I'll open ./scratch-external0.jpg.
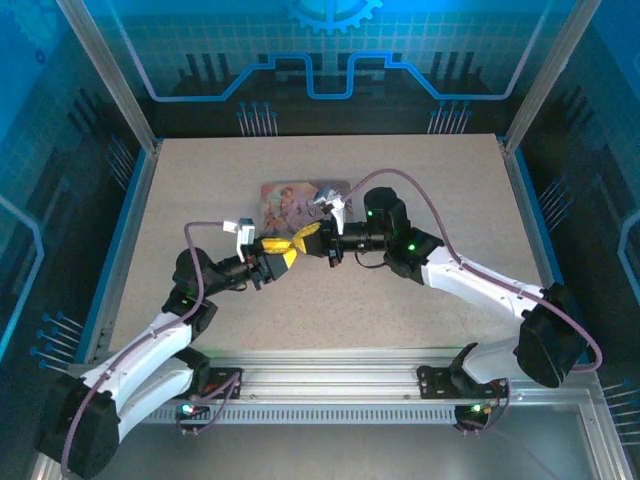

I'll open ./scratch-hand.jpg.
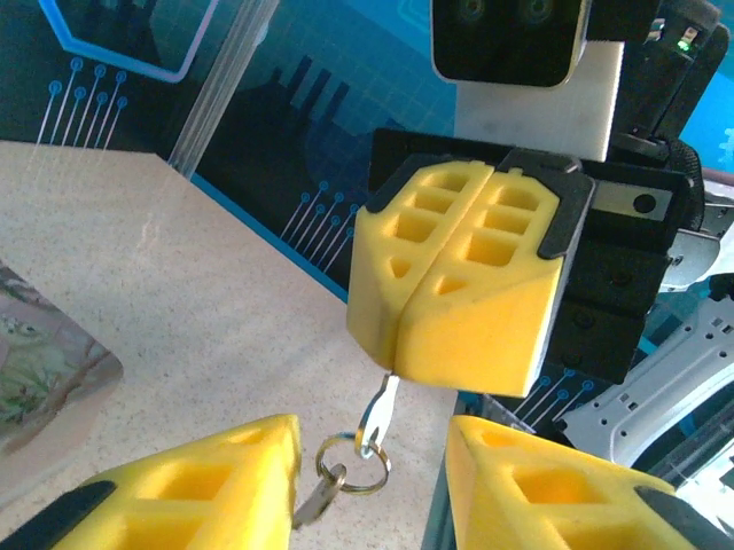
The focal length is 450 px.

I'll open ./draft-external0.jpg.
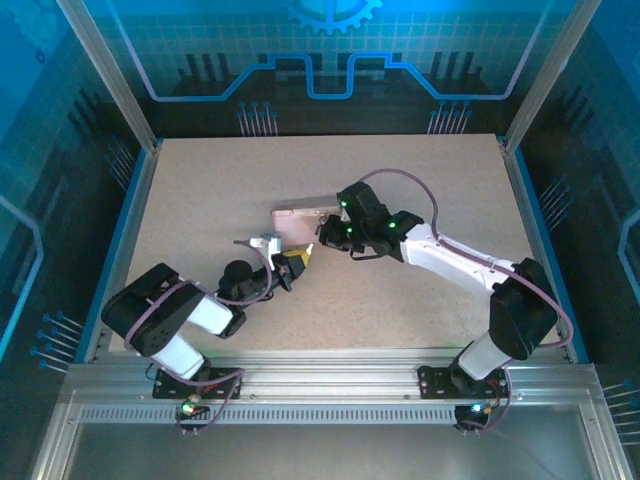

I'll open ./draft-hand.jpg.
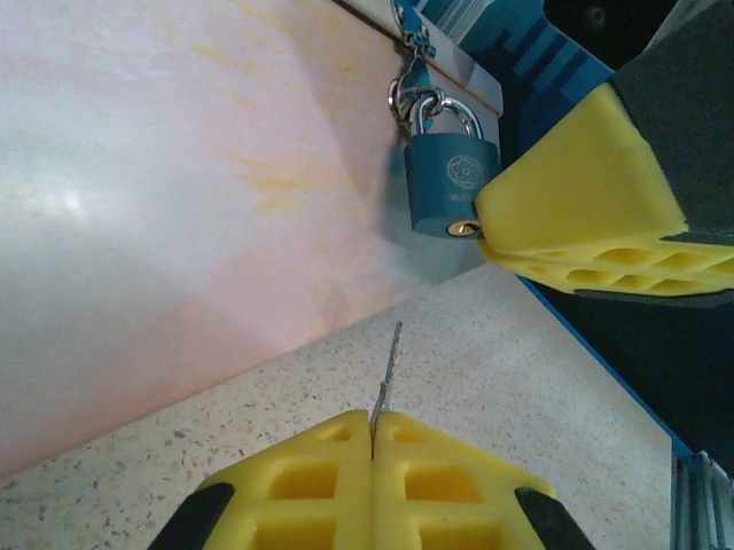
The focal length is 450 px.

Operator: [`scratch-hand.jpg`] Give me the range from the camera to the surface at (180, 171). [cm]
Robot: That's 88 cm.
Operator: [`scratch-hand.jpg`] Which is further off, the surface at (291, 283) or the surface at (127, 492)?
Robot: The surface at (291, 283) is deeper.
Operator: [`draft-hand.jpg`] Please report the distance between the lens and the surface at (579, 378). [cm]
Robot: About 53 cm from the camera.
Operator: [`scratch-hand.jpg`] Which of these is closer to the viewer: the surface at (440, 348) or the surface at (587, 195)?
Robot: The surface at (440, 348), it seems.
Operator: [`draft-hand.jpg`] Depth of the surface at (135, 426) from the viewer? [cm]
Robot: 19 cm.
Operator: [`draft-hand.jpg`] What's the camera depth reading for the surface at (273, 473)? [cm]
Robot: Somewhere near 7 cm.
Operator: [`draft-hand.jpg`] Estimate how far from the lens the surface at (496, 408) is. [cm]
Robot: About 37 cm from the camera.
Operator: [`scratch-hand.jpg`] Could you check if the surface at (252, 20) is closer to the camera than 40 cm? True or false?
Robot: False.
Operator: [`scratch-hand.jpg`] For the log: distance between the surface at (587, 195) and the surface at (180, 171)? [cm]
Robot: Around 90 cm.
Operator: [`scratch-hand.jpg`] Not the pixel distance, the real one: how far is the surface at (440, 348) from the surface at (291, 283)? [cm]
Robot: Somewhere around 66 cm.
